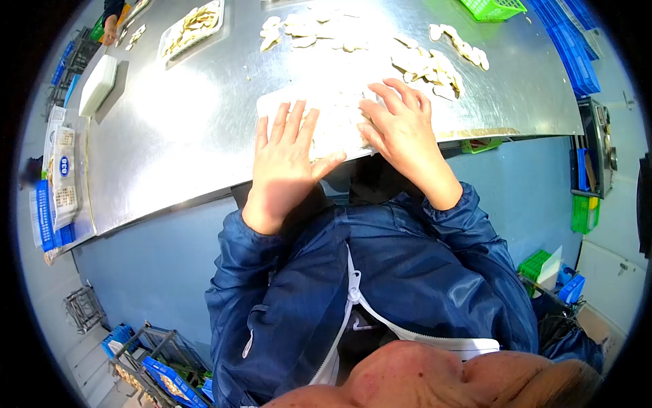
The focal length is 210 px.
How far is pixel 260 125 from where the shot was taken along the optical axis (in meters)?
0.291

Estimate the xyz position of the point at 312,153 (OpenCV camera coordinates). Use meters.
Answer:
(-0.042, -0.084, 0.333)

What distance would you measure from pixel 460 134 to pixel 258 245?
40.1cm

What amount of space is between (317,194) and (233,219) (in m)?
0.219

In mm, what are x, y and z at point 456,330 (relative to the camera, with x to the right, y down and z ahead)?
(87, 91, 113)

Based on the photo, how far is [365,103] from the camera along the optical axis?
0.285m

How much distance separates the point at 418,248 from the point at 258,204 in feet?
0.674

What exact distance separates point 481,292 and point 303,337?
0.553ft

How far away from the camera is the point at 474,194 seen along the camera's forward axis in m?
0.268

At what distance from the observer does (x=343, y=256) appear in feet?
0.715

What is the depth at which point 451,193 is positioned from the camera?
0.870ft

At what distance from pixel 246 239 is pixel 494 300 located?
0.304m

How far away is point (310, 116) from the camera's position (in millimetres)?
300

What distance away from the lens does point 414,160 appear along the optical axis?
10.11 inches

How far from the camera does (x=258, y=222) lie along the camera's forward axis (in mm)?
267

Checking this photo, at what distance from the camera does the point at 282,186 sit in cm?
26.5

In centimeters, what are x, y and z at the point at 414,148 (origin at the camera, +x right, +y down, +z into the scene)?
(10.0, -7.4, 25.4)
